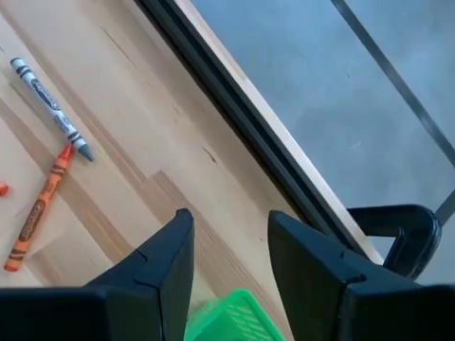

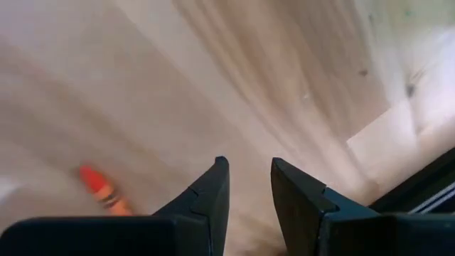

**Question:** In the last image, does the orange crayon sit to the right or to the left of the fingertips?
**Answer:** left

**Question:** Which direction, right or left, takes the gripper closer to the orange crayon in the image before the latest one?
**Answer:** left

